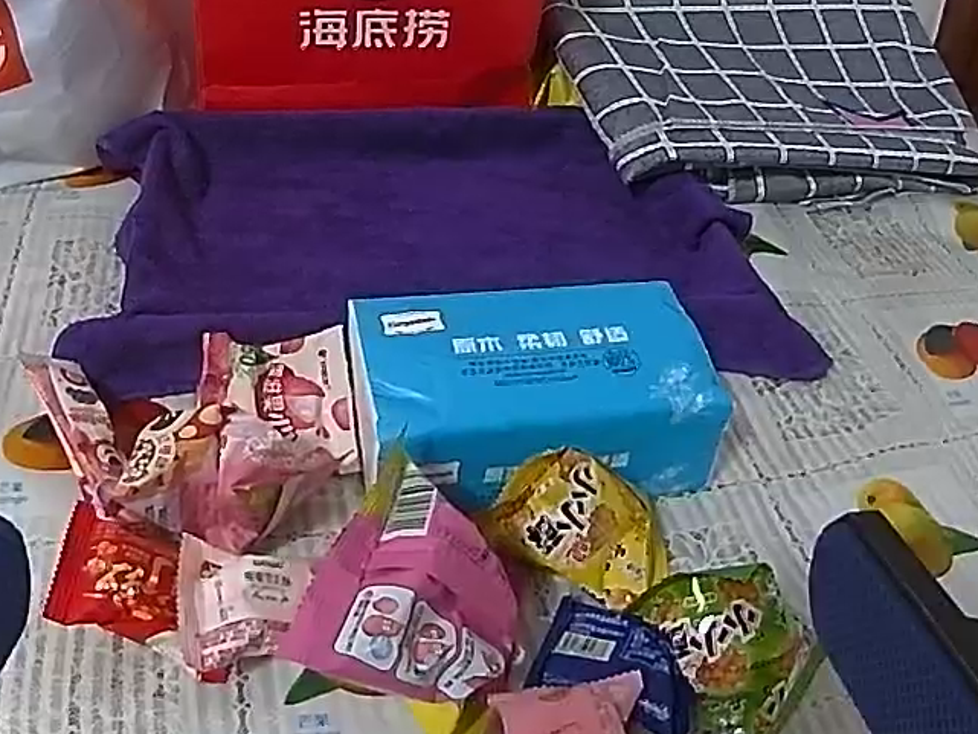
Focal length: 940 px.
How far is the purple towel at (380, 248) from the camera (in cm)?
52.2
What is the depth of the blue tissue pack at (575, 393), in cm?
39.8
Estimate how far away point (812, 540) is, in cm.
38.5
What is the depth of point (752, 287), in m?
0.49
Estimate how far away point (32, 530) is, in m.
0.36
